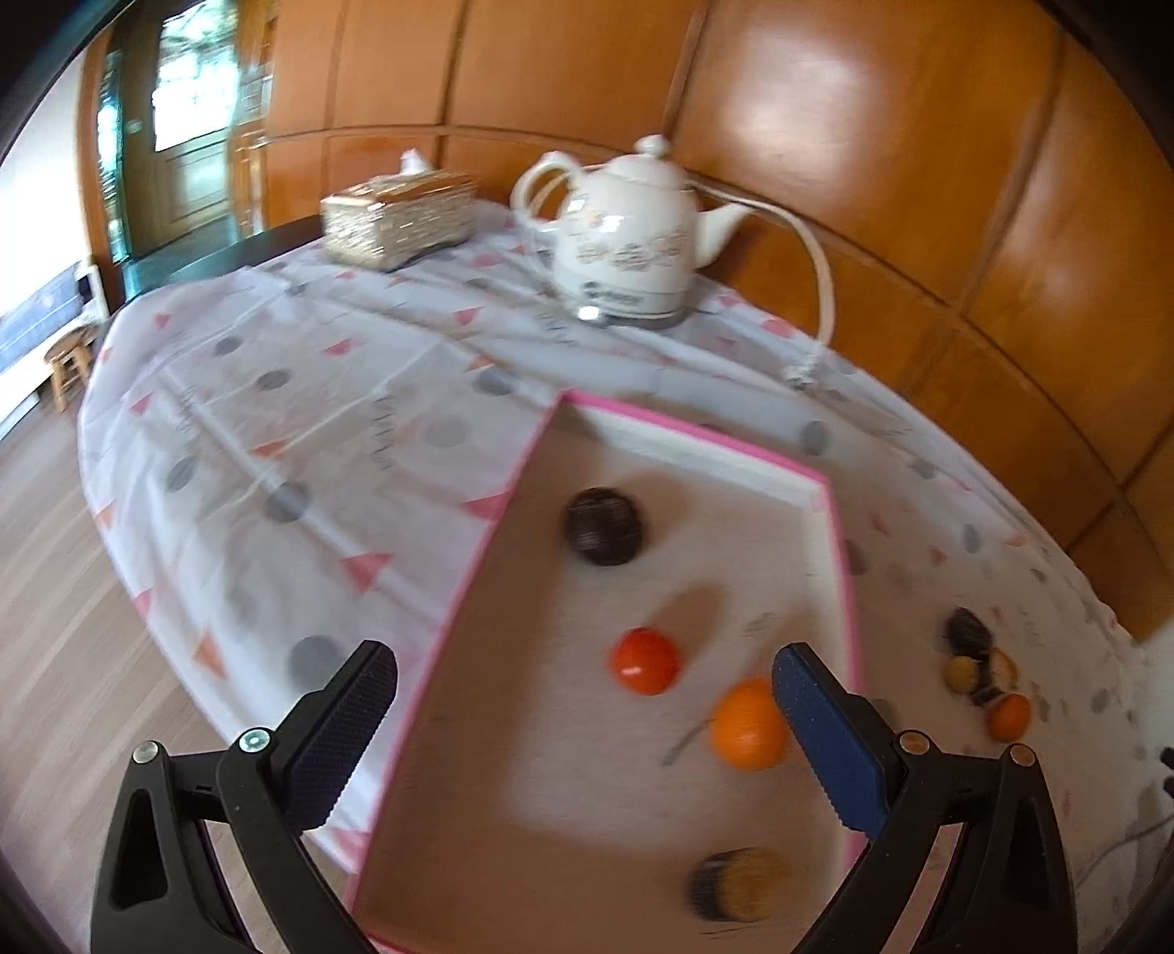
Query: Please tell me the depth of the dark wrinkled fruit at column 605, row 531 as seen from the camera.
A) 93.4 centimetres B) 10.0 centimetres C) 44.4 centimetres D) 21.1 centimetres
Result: D) 21.1 centimetres
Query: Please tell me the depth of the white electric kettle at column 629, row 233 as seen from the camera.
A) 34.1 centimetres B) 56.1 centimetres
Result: A) 34.1 centimetres
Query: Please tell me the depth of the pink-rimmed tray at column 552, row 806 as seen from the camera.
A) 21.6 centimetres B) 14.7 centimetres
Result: B) 14.7 centimetres
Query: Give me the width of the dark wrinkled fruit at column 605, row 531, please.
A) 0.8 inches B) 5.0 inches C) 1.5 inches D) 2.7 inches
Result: C) 1.5 inches
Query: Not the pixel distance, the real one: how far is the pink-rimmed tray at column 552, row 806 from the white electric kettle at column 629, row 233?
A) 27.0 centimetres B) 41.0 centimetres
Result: B) 41.0 centimetres
